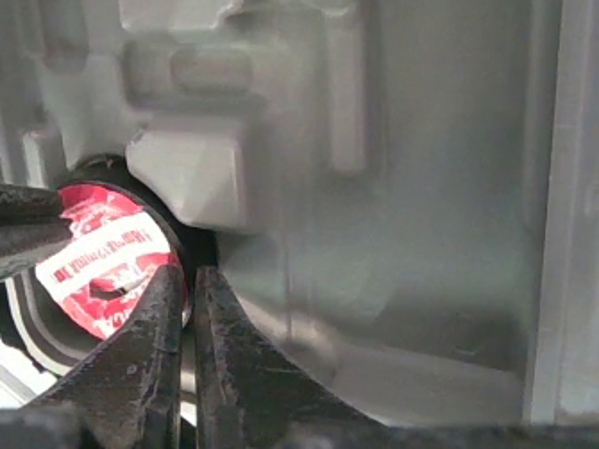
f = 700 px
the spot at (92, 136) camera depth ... 155 mm
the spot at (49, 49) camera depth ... 152 mm
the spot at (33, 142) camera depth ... 156 mm
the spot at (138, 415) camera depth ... 75 mm
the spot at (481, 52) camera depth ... 119 mm
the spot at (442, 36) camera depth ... 121 mm
